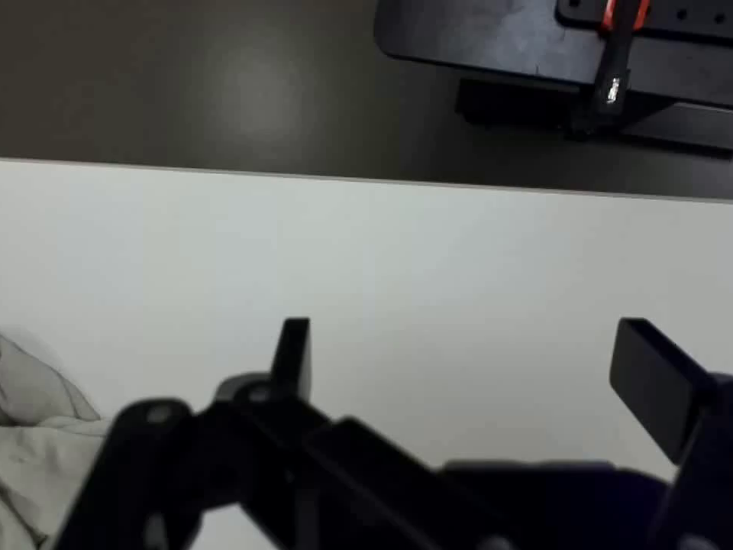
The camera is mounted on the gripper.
Of the two, the spot at pixel (x=97, y=234) and the spot at pixel (x=616, y=275), which one is farther back? The spot at pixel (x=97, y=234).
Of the two, the spot at pixel (x=645, y=386) and the spot at pixel (x=385, y=319), which one is farther back? The spot at pixel (x=385, y=319).
If you measured from the camera, how much farther would the spot at pixel (x=637, y=439) be than the spot at pixel (x=311, y=447)? 32.2 cm.
